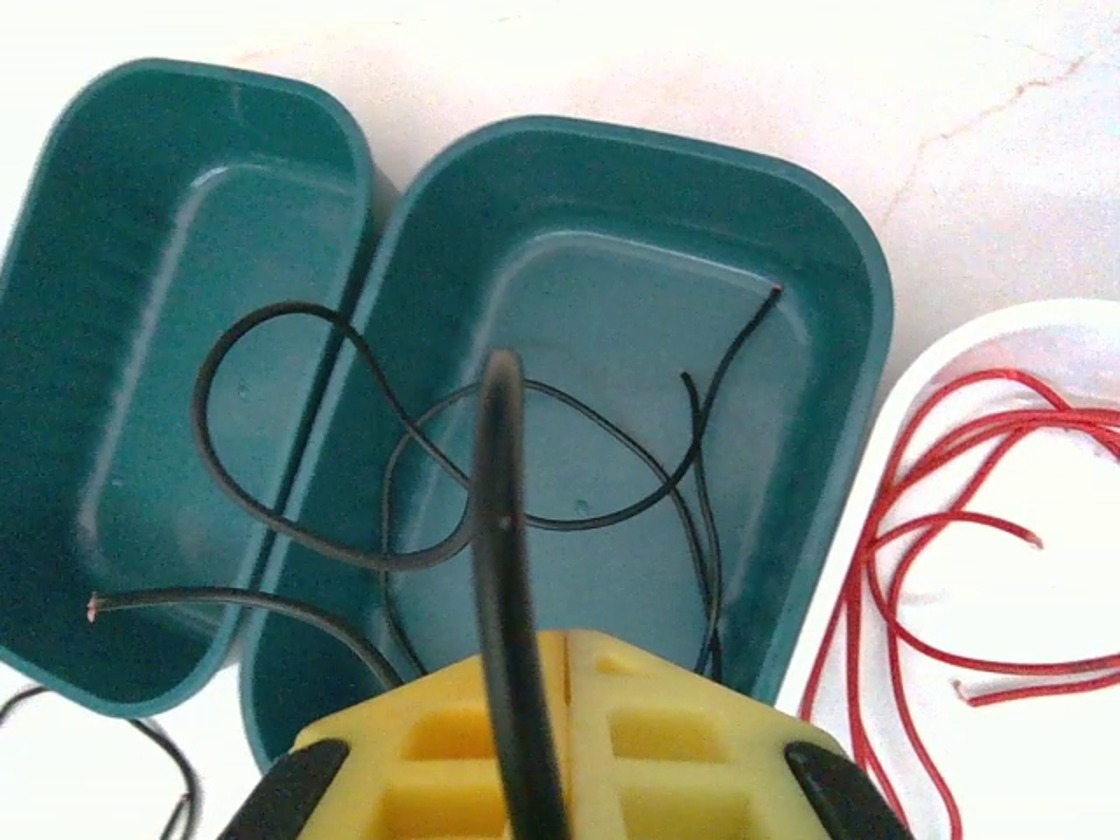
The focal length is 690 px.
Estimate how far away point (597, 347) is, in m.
0.275
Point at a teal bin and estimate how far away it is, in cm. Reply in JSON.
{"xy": [200, 193], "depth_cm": 33.7}
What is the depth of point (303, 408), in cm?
23.6
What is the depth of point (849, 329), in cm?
21.5
